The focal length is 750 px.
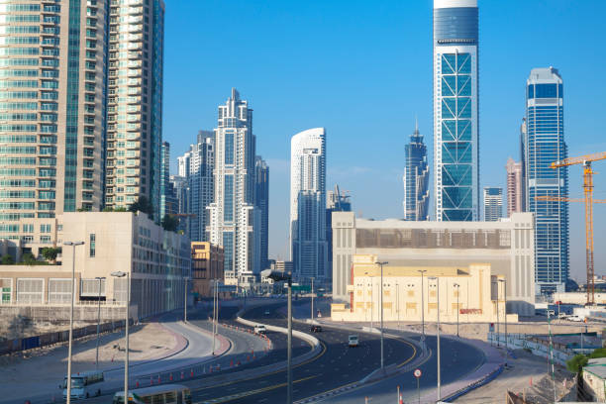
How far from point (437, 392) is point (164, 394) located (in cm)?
2625

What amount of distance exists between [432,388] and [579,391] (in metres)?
17.0

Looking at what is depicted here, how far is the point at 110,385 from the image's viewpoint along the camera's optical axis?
76125mm

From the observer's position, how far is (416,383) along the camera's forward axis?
7619 centimetres

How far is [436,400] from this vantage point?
66.4m

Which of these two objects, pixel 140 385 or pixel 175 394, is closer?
pixel 175 394

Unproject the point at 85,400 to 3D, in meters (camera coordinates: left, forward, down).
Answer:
(19.60, 67.19, 17.90)

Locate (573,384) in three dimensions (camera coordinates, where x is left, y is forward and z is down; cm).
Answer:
(-2876, 7912, 1940)

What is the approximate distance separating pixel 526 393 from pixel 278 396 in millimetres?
24889

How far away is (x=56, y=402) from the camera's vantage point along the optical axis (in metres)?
66.2

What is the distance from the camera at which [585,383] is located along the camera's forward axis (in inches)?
3022

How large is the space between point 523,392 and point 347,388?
16.8m

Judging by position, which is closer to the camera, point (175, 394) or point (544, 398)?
point (175, 394)

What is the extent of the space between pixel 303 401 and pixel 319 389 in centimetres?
789

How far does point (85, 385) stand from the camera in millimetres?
70188

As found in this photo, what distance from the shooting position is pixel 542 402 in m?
71.1

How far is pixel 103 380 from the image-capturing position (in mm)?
76688

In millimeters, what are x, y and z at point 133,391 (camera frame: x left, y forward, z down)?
(13333, 58500, 14888)

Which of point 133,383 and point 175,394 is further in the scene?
point 133,383

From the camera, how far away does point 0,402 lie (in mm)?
66688

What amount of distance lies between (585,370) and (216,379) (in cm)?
3767
